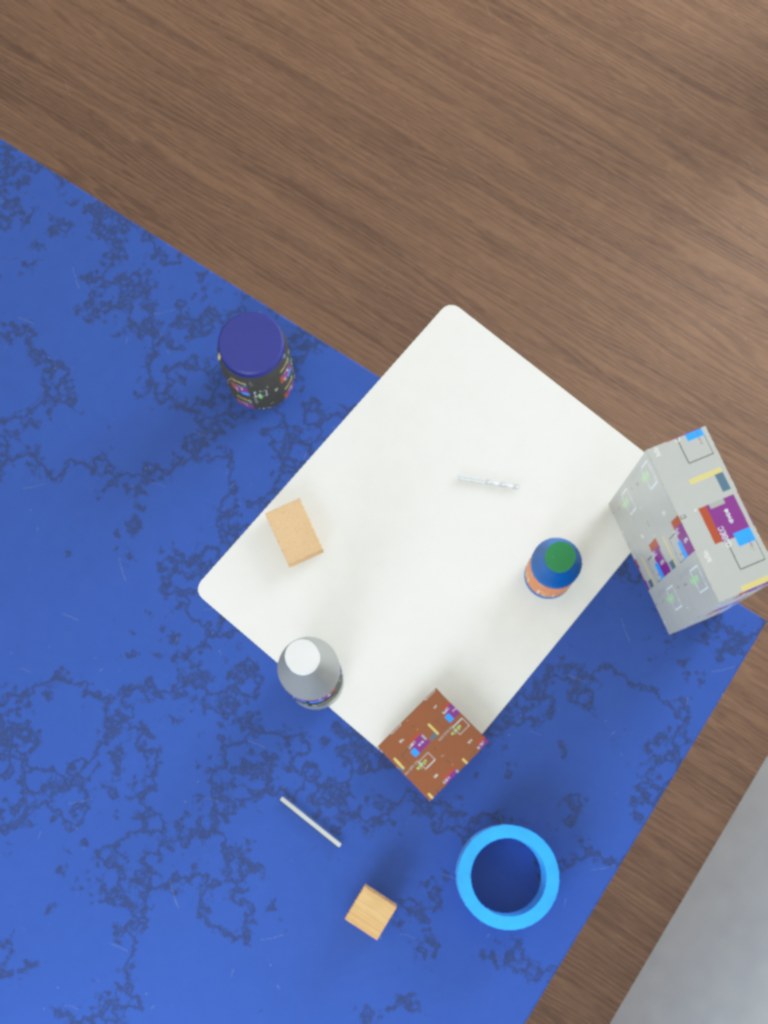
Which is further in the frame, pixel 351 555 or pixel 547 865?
pixel 351 555

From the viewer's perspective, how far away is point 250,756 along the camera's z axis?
4.512ft

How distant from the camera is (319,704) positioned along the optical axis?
52.33 inches

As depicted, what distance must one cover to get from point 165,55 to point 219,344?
1.14 metres

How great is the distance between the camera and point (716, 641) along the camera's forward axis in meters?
1.40

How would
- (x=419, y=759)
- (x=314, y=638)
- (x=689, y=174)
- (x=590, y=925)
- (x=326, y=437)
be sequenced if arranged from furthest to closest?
(x=689, y=174) → (x=590, y=925) → (x=326, y=437) → (x=419, y=759) → (x=314, y=638)

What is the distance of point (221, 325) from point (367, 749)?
505 millimetres

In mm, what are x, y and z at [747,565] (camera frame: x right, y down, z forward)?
(334, 49, 1195)

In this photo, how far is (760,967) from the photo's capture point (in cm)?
145.5

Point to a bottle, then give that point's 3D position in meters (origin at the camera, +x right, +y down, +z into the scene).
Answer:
(311, 672), at (-0.066, 0.146, 1.186)

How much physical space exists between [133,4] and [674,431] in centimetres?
121.3

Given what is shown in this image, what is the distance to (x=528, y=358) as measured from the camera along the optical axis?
2.16m

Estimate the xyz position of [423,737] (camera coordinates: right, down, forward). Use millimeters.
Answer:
(41, 234, 1352)

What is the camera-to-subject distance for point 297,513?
55.63 inches

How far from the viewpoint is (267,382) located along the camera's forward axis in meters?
1.38

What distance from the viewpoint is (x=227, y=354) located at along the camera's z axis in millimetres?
1352

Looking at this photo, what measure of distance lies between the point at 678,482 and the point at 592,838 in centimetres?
39.8

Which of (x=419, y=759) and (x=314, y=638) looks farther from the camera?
(x=419, y=759)
